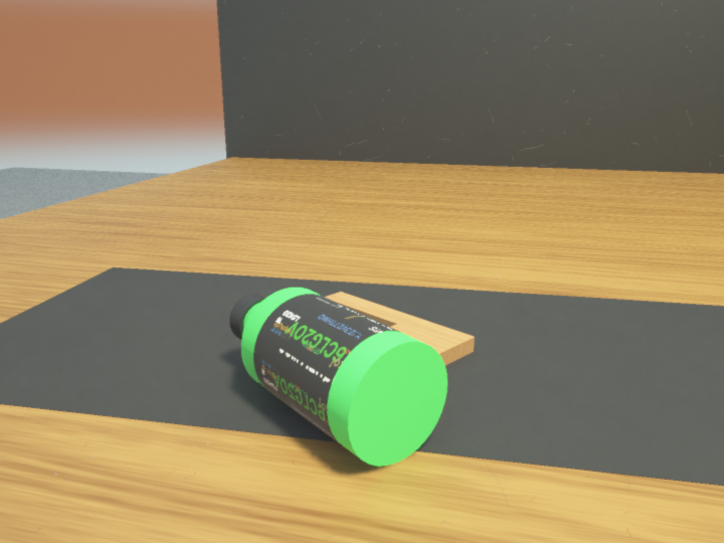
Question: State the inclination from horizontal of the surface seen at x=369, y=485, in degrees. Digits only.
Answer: 0

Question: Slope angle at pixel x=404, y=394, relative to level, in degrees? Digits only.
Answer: 90

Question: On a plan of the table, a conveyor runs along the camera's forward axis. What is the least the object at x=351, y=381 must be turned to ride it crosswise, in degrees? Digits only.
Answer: 52

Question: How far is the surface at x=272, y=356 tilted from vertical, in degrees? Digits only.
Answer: 16

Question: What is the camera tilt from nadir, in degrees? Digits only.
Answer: 73

